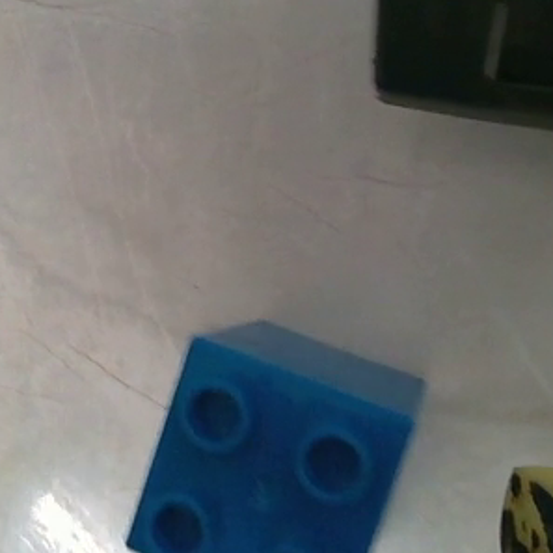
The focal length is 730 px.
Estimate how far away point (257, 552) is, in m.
0.092
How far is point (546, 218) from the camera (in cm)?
12.2
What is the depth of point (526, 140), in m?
0.124
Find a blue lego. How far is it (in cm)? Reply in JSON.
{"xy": [287, 429], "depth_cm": 9.3}
